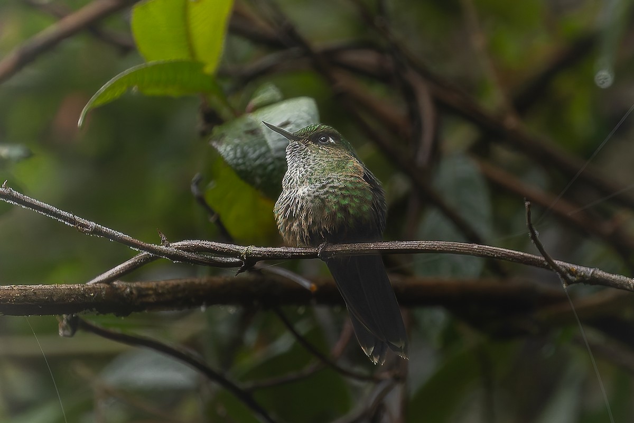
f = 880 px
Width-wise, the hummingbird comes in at three centimetres.
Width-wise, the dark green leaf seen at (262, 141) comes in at three centimetres.
